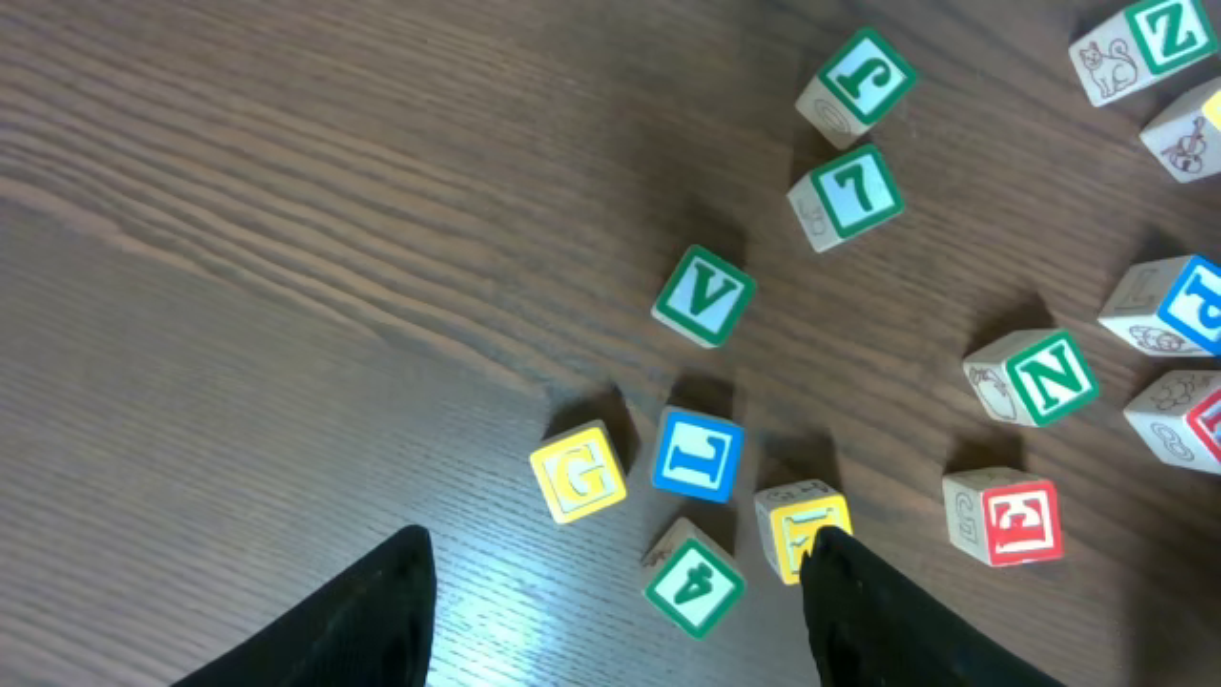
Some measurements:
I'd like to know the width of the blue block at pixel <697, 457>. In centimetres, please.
3.2
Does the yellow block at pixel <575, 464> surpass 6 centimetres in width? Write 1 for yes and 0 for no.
0
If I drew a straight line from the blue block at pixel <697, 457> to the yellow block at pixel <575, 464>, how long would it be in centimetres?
4.7
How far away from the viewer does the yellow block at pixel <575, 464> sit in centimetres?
23.9
